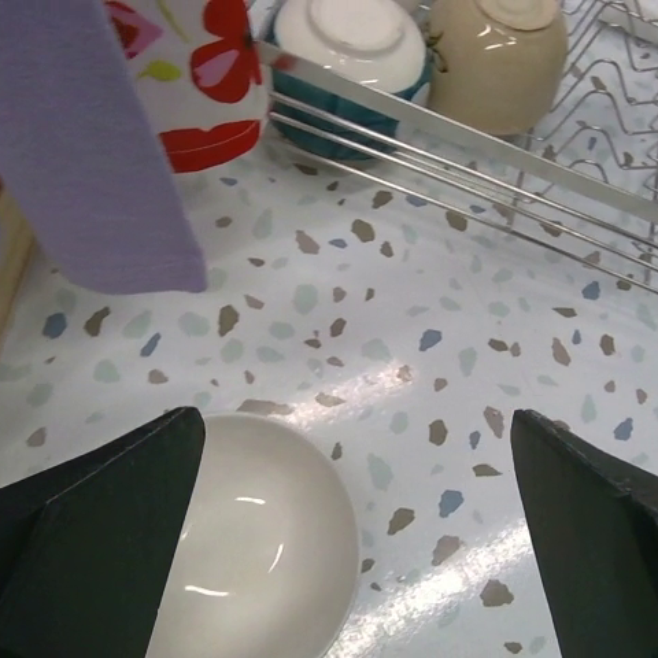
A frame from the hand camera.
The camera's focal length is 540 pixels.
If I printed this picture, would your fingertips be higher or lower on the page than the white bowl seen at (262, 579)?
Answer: higher
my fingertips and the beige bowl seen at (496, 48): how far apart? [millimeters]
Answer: 296 millimeters
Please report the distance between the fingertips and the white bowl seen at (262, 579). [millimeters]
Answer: 180 millimeters
